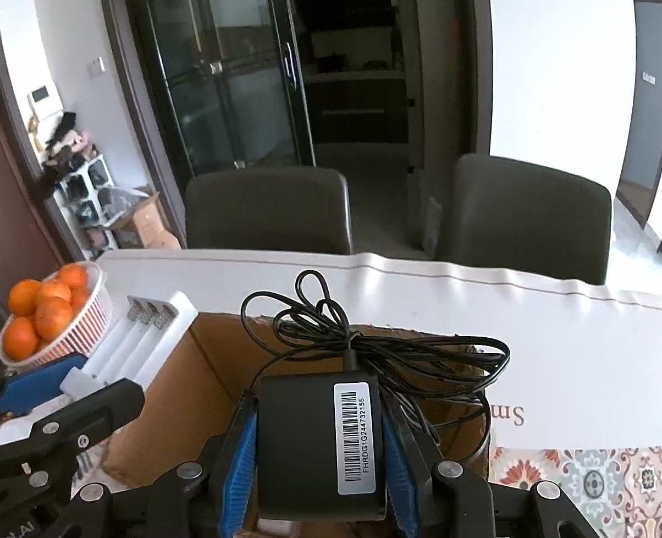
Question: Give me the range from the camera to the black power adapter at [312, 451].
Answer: 9.4 cm

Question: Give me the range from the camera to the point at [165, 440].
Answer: 22.5 cm

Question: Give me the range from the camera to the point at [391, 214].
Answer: 206.6 cm

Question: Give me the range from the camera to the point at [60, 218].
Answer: 150.3 cm

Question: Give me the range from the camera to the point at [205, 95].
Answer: 136.0 cm

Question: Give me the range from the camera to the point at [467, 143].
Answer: 133.3 cm

